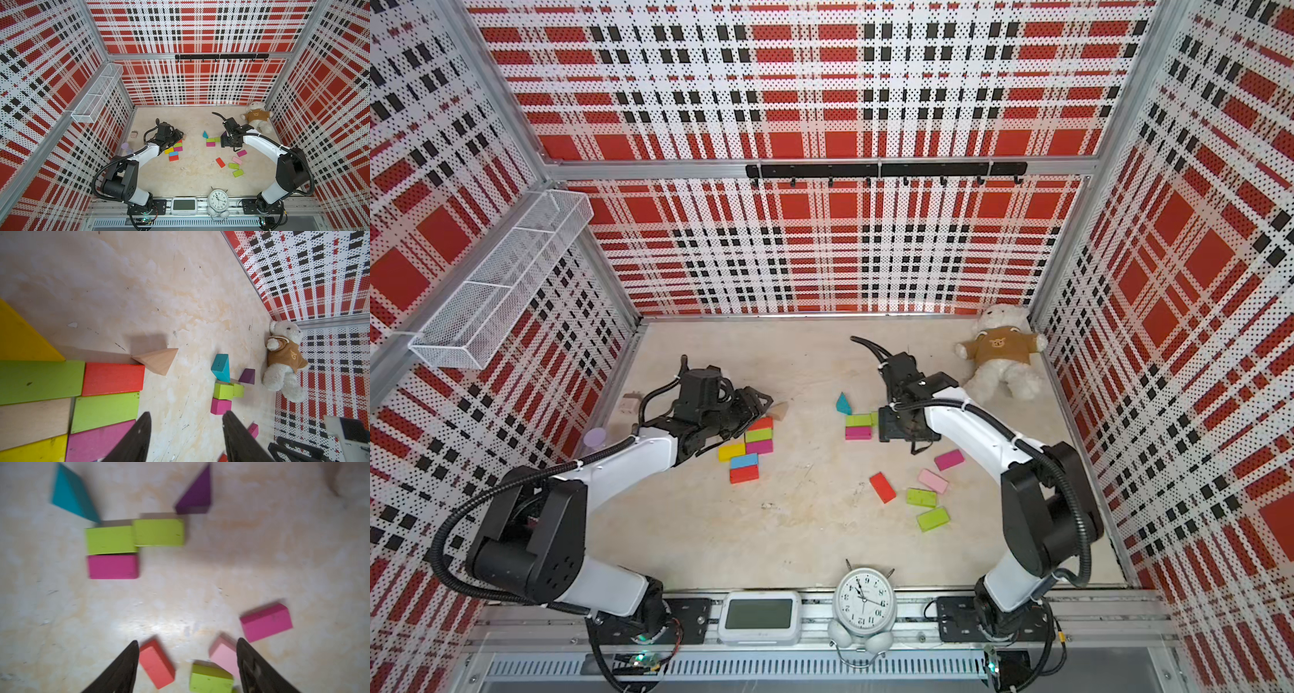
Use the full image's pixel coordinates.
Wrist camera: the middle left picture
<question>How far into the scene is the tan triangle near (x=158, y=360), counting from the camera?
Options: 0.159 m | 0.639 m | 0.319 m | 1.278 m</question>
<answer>0.159 m</answer>
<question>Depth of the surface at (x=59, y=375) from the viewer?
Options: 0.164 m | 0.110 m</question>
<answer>0.110 m</answer>
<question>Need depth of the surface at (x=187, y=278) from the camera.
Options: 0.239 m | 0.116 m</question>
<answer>0.239 m</answer>
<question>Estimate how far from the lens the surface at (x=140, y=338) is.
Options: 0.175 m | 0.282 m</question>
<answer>0.175 m</answer>
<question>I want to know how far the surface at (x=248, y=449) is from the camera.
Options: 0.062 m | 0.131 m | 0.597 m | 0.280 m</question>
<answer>0.062 m</answer>
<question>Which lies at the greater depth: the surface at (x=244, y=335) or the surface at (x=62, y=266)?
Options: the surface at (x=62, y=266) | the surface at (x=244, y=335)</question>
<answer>the surface at (x=244, y=335)</answer>
